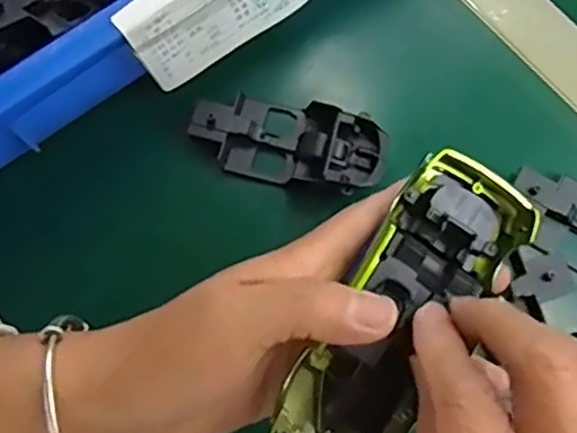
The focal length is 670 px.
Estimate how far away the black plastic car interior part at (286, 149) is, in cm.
35.3
